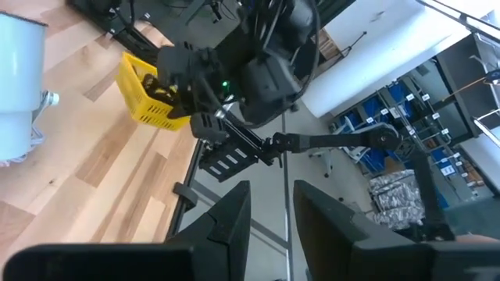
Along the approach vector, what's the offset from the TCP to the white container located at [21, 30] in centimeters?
Roughly 16.7 centimeters
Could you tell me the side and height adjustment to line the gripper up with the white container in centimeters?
23.3 centimeters to the left, 7.5 centimeters up
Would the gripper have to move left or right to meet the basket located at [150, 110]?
Left
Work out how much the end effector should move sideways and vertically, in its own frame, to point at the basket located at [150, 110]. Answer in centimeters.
17.9 centimeters to the left, 3.6 centimeters down
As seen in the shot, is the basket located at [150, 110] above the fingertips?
Yes
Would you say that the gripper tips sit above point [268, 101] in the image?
No
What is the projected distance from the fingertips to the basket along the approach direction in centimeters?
Roughly 31.3 centimeters
